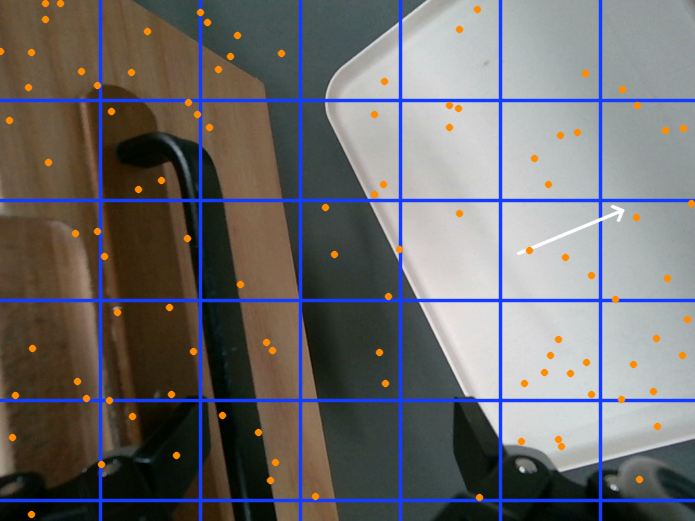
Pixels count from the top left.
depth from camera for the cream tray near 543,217 33.1 cm
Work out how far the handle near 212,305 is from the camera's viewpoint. 13.0 cm
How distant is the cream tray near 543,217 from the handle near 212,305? 28.4 cm
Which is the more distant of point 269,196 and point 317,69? Point 317,69
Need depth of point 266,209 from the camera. 22.5 cm
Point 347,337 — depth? 40.2 cm
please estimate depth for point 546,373 33.4 cm
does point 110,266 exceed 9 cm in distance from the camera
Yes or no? Yes
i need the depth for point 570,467 33.2 cm
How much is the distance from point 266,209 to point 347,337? 20.8 cm
